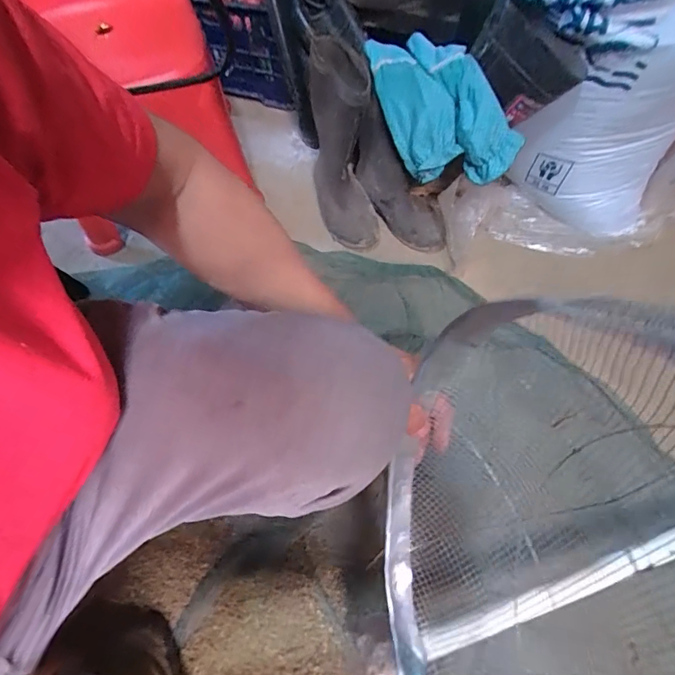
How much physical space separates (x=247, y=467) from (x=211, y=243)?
18.6 cm

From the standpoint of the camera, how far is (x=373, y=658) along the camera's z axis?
1.422 ft

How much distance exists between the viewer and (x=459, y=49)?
0.62 meters

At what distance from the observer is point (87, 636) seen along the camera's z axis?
57.9 centimetres

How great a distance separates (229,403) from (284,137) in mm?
914

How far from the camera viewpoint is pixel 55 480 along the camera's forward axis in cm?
21.3

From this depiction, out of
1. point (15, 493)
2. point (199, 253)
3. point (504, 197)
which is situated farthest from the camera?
point (504, 197)

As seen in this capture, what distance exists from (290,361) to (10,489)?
0.14m

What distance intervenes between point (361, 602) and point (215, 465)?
47.4cm

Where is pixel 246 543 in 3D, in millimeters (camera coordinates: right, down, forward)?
(-136, 306, 634)

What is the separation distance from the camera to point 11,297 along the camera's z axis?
0.20 metres

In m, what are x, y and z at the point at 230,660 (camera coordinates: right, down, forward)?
(-0.145, 0.437, 0.577)

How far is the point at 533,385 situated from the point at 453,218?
36.4 cm

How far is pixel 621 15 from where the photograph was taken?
54.3cm

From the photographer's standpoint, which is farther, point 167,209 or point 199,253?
point 199,253

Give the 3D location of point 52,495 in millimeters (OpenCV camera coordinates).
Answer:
(-143, 79, 213)

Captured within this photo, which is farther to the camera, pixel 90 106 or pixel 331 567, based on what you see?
pixel 331 567

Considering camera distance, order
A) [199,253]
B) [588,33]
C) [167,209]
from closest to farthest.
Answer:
[167,209] < [199,253] < [588,33]

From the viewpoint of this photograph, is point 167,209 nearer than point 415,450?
Yes

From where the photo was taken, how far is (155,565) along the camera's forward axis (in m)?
0.62

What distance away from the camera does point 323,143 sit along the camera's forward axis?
0.84 metres

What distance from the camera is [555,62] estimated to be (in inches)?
23.97

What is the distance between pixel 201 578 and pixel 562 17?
91.2cm
